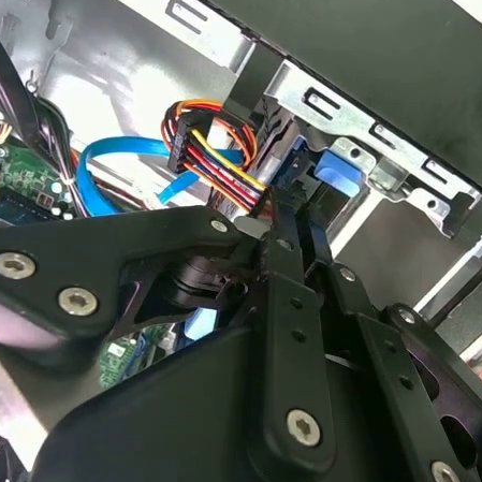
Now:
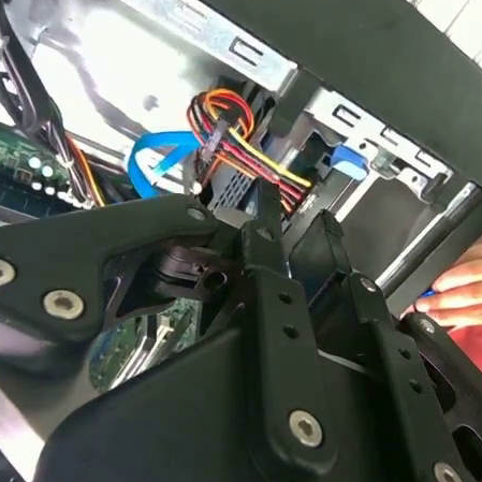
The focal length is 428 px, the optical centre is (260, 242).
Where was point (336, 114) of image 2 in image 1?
[307, 100]
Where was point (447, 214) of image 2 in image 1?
[478, 253]
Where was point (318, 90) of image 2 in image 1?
[282, 69]
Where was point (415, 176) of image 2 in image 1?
[433, 200]
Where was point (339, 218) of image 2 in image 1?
[335, 250]
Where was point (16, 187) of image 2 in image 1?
[38, 211]
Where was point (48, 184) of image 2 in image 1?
[67, 210]
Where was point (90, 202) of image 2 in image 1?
hidden
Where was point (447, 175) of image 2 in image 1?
[473, 198]
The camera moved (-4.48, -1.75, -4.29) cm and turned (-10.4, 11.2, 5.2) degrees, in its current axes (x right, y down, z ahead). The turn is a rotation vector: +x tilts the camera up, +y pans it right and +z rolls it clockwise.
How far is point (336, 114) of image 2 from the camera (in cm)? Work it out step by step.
Same point in image 1: (307, 100)
Lens distortion: small
With the camera's turn undone = (307, 100) rotated by (10.4, -11.2, -5.2) degrees = (205, 7)
Shift in x = 205 - 336 = -131 px
Pixels from centre = 205 - 260 = -55 px
Depth = (focal length * move right - pixels from centre * move ahead) / shift = (428 * (-4.48) - (-55) * (-4.29)) / (-131) = (-1917.44 - 235.95) / (-131) = -2153.39 / (-131) = 16.4 cm
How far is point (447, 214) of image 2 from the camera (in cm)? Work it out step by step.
Same point in image 1: (478, 253)
Lens distortion: small
With the camera's turn undone = (478, 253) rotated by (10.4, -11.2, -5.2) degrees = (380, 162)
Shift in x = 380 - 447 = -67 px
Pixels from centre = 380 - 260 = 120 px
Depth = (focal length * move right - pixels from centre * move ahead) / shift = (428 * (-4.48) - 120 * (-4.29)) / (-67) = (-1917.44 - (-514.8)) / (-67) = -1402.64 / (-67) = 20.9 cm
